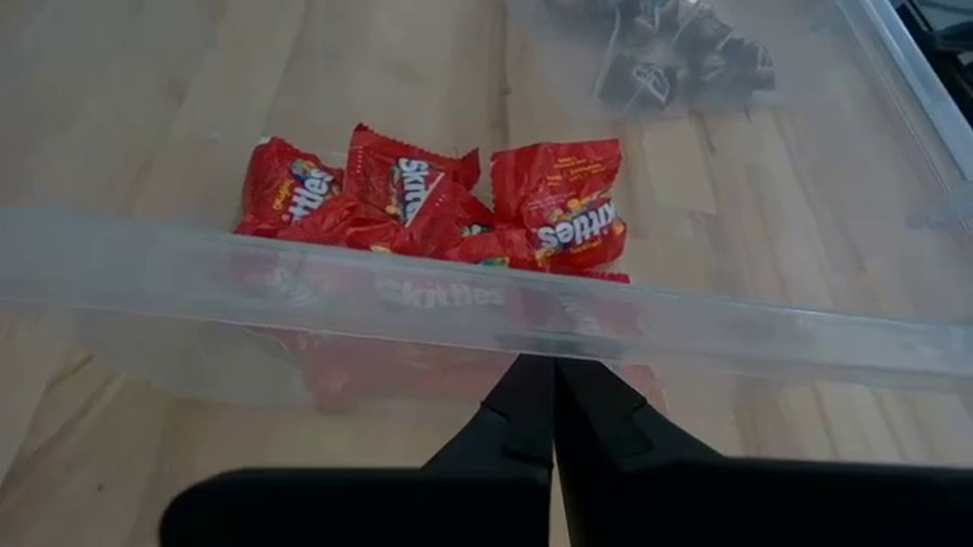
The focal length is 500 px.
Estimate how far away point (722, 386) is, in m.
0.248
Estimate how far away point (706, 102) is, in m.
0.363
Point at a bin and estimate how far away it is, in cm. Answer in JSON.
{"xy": [776, 173], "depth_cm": 33.8}
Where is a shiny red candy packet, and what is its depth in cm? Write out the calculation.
Position in the image: (552, 177)
Opposite edges: (496, 212), (612, 203)
Span in the image = √((612 − 496)² + (212 − 203)²) = 116 px
Real span ≈ 5.9 cm
Depth = focal length × real span ÷ span in the image = 500 × 5.9 ÷ 116 = 25.4 cm
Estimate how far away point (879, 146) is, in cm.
37.8
